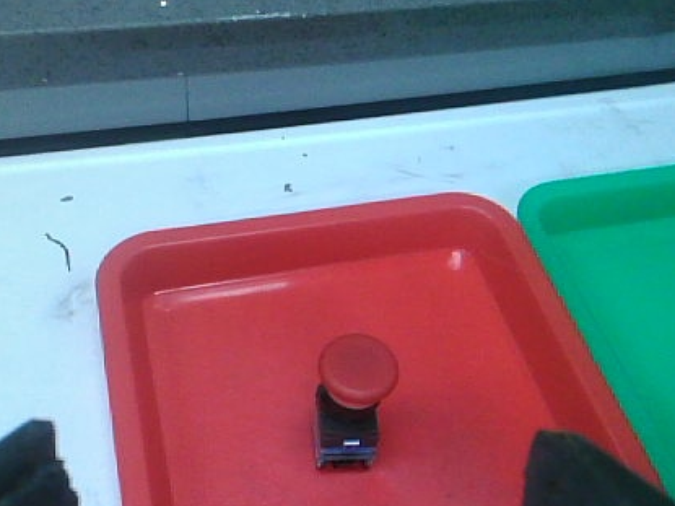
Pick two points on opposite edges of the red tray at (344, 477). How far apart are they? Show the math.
Physical size ≈ 25.8 cm
Opposite edges: (124, 503), (638, 444)
Size in pixels = √((638 − 124)² + (503 − 444)²) = 517 px
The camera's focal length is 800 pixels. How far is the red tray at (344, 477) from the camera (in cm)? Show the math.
Distance from the camera = focal length × physical size ÷ size in pixels = 800 × 25.8 ÷ 517 = 39.9 cm
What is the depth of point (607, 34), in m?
0.592
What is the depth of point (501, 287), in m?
0.493
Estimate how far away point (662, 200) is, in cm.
54.9
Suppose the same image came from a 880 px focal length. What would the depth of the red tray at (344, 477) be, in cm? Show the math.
Distance from the camera = focal length × physical size ÷ size in pixels = 880 × 25.8 ÷ 517 = 43.9 cm
